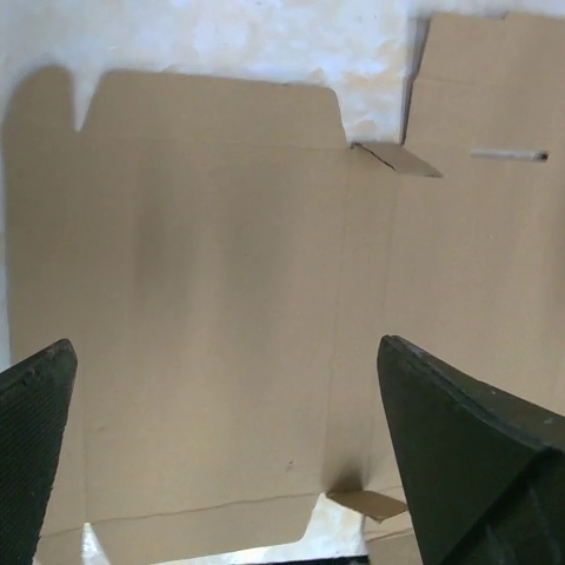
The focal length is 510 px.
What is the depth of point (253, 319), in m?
0.262
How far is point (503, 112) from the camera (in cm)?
27.6
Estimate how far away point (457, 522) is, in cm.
9.8
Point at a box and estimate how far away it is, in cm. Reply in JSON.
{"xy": [233, 241], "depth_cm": 25.1}
